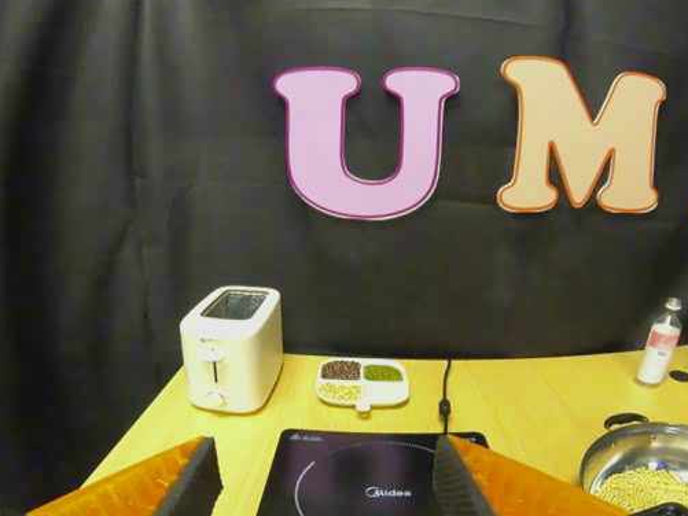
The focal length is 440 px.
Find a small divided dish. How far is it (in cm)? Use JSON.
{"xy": [361, 383], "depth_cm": 69.7}
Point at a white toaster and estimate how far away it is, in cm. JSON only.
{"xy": [234, 353], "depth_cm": 57.6}
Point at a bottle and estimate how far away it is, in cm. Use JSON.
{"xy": [666, 325], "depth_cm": 59.3}
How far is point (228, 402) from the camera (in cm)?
59.4
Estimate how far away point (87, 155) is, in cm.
67.5
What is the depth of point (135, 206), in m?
0.759
